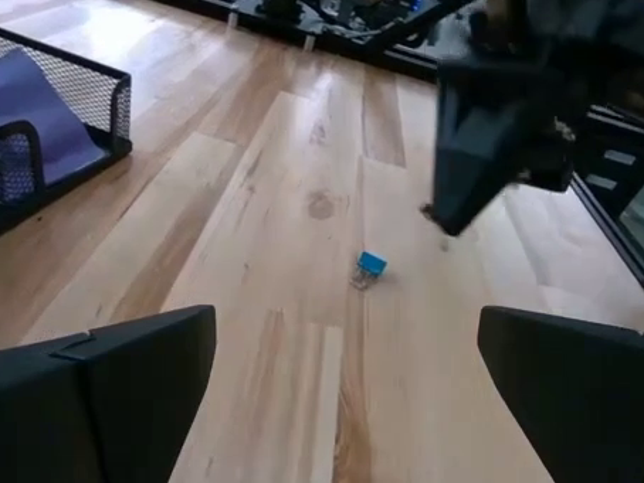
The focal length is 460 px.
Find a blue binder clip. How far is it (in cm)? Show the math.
Position in the image: (370, 262)
Opposite edges: (359, 288), (375, 255)
Size in pixels = √((375 − 359)² + (288 − 255)²) = 37 px
Physical size ≈ 2.3 cm
Distance = focal length × physical size / size in pixels = 460 × 2.3 / 37 = 28.6 cm
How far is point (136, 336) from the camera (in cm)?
7.7
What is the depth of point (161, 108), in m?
0.390
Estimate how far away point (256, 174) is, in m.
0.342
